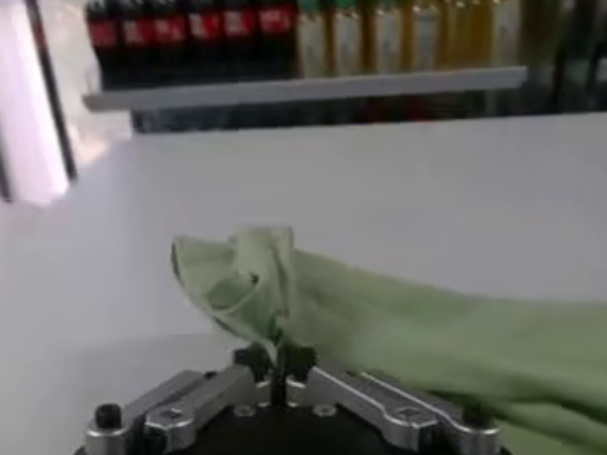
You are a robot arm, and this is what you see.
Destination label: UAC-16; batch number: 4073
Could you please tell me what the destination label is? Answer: UAC-16
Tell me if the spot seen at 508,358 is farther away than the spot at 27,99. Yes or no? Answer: no
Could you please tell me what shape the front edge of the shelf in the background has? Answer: It is a long, straight, narrow strip.
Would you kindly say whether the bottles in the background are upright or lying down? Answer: Standing upright
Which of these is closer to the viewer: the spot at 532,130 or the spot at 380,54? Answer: spot at 532,130
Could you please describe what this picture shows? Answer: A robot gripper is at a piece of light green cloth on a pale surface, with a row of dark and amber bottles on a shelf in the blurry background.
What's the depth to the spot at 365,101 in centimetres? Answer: 127.3
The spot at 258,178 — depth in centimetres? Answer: 49.5
